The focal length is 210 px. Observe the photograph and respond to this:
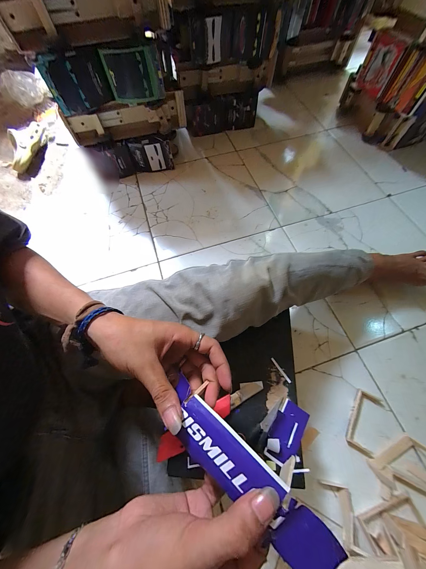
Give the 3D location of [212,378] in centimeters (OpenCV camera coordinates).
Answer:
(-0.1, 10.4, 23.0)

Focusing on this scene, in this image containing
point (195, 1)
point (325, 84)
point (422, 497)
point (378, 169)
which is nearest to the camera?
point (422, 497)

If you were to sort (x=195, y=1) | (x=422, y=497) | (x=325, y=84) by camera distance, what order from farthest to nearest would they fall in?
1. (x=325, y=84)
2. (x=195, y=1)
3. (x=422, y=497)

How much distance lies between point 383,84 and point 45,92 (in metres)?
1.39

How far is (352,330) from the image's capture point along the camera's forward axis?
519 mm

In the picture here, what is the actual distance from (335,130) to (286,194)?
1.480ft

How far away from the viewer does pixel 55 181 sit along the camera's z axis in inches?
30.94

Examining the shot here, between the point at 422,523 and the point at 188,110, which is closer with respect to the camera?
the point at 422,523

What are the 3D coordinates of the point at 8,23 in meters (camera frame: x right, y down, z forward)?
(-0.429, -0.546, 0.437)

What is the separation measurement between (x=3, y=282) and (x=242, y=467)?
13.45 inches

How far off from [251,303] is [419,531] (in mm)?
502

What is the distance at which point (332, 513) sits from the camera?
1.255ft

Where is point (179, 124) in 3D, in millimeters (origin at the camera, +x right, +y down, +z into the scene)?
(-109, -523, 685)

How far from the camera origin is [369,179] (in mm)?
733

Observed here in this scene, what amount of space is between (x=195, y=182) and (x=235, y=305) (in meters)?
0.62

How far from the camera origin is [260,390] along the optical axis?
35.2 centimetres

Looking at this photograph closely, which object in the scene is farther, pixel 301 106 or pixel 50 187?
pixel 301 106

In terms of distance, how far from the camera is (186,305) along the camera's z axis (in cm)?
29.8

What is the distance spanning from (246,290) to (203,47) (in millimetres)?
782

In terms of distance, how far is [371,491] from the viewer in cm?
38.8

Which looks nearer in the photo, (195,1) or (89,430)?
(89,430)

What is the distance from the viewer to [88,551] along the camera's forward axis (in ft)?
0.52

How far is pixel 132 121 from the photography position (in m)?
0.66
